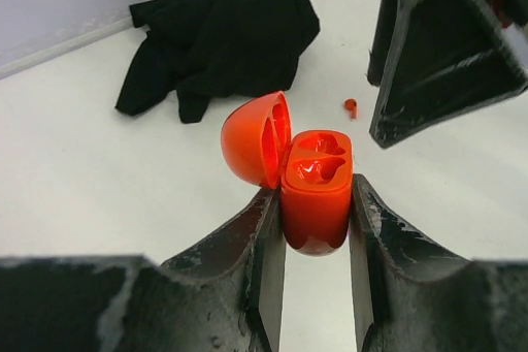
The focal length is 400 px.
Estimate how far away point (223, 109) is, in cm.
49.9
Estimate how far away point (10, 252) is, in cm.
34.4
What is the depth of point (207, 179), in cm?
42.4
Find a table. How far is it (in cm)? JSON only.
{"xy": [91, 162], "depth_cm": 41.9}
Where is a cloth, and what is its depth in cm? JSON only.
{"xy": [220, 43], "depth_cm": 47.8}
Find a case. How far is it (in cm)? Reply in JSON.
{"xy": [316, 193], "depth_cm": 10.8}
